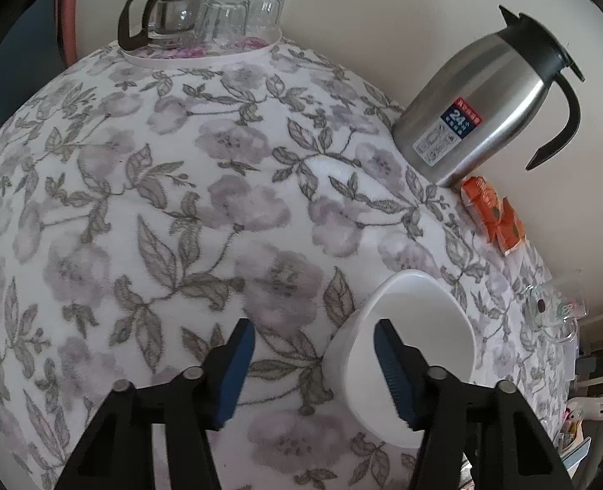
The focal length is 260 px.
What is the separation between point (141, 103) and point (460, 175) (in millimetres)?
400

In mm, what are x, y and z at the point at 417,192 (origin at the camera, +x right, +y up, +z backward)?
(140, 66, -281)

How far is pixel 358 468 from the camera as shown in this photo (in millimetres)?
145

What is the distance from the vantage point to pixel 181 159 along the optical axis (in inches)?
7.92

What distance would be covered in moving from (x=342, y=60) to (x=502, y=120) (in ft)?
0.97

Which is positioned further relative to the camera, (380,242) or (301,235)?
(380,242)

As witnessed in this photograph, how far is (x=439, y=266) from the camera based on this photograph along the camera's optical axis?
246 mm

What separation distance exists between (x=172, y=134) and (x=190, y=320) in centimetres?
17.4

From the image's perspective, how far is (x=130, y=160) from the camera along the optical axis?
18.4 cm

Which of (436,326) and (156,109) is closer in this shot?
(436,326)

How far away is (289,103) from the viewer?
27.2 centimetres

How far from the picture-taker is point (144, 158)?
19.0cm

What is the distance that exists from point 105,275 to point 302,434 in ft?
0.62

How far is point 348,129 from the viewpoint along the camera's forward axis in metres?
0.28

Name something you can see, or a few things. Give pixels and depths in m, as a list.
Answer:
- fuzzy floral tablecloth (156, 206): 0.179 m

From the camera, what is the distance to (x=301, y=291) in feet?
0.63

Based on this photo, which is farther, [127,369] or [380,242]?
[380,242]

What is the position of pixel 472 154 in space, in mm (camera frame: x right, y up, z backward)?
(205, 114, -243)
